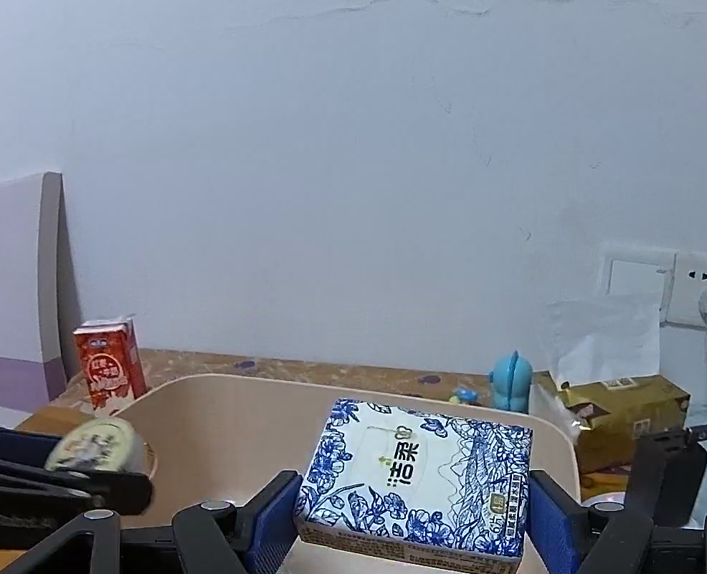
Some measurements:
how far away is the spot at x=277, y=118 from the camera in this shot Around 64.4 centimeters.
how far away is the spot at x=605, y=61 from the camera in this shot Around 51.4 centimeters.
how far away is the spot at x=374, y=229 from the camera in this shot Around 64.7 centimeters.
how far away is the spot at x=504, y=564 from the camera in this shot Around 10.9 centimeters.
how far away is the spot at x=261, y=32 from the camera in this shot Around 62.0 centimeters.
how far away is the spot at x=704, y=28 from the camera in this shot Around 46.2 centimeters.
